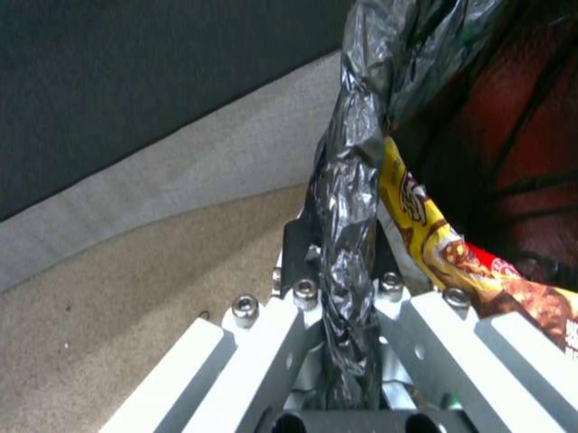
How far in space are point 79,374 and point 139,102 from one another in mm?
261

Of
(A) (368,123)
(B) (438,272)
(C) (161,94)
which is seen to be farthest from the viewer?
(C) (161,94)

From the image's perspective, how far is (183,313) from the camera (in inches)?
13.99

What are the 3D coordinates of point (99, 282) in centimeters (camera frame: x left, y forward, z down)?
(24.7, 38.4, 6.2)

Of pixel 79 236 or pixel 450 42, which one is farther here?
pixel 79 236

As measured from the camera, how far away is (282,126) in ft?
1.10

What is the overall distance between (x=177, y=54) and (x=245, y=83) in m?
0.06

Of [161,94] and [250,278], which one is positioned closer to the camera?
[161,94]

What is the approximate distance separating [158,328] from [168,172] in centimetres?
14.0

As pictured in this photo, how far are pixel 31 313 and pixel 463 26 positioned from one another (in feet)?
1.65

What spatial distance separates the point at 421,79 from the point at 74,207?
15.51 inches

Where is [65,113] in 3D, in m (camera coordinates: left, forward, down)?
(0.163, 0.215, -0.058)

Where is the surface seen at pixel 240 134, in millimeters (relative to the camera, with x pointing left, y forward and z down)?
(52, 332, -72)

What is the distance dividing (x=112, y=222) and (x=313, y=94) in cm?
28.3

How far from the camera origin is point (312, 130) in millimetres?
348

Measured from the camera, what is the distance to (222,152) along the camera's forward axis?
34.5 cm

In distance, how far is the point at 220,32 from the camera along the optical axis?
23.1 centimetres

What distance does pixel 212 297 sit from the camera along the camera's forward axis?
14.22 inches

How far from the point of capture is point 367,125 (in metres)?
0.10

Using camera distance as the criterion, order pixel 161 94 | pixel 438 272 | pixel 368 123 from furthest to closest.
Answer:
1. pixel 161 94
2. pixel 438 272
3. pixel 368 123

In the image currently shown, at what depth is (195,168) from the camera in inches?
13.90

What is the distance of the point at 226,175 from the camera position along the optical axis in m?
0.37

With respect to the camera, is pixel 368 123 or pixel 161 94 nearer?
pixel 368 123
